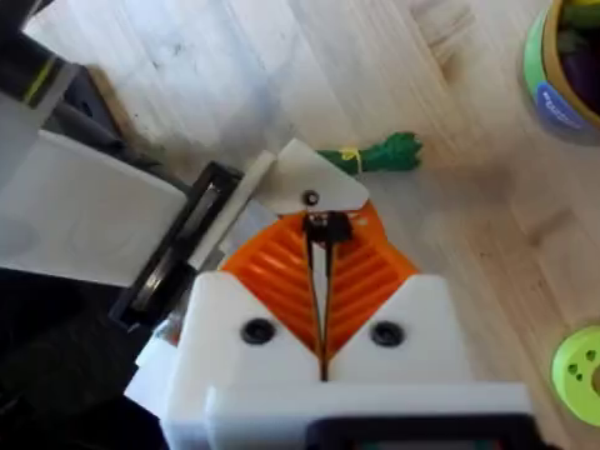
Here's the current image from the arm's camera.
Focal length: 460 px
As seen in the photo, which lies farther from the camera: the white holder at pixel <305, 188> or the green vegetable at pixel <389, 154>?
green vegetable
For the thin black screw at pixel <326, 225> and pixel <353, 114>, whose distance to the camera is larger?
pixel <353, 114>
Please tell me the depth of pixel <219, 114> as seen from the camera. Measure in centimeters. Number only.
43.2
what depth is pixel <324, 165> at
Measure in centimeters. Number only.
24.1
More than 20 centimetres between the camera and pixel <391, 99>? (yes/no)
Yes
